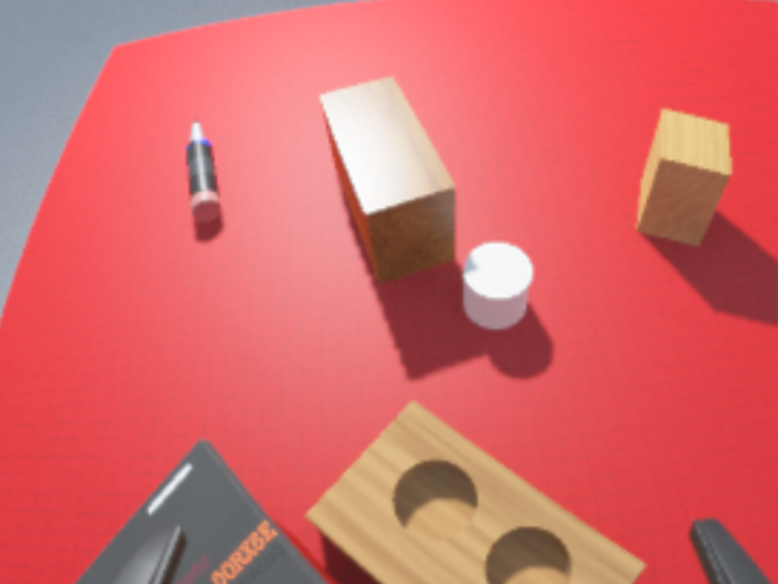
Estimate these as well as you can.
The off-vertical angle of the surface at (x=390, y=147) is 90°.
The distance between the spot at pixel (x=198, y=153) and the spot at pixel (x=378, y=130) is 124 millimeters.
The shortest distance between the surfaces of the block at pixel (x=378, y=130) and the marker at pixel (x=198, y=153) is 68 millimeters.
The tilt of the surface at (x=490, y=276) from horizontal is 1°.
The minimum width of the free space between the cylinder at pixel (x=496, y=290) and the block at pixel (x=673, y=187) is 75 millimeters.
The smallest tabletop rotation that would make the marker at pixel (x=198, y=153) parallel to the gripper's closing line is 70°.
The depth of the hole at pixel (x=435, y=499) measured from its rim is 11 millimeters.
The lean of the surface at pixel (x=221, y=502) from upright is 75°.
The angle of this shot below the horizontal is 55°.
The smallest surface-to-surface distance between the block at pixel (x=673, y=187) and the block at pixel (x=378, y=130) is 98 millimeters.
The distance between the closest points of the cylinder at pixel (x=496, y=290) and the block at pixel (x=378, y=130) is 17 millimeters.
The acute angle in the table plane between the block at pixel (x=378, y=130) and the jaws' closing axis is 70°.
